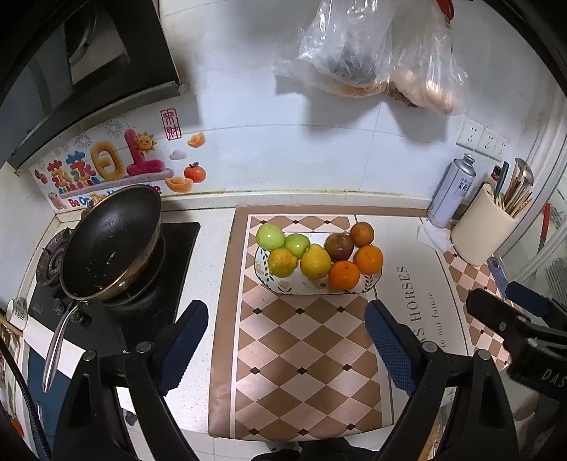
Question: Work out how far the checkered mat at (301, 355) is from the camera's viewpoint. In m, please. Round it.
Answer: About 0.36m

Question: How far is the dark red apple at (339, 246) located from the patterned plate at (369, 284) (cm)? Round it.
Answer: About 10cm

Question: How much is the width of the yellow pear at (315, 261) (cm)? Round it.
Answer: About 6cm

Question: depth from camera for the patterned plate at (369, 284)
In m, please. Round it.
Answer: About 0.42m

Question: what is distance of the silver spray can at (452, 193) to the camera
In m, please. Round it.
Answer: About 0.46m

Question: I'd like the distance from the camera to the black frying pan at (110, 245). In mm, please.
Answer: About 427mm

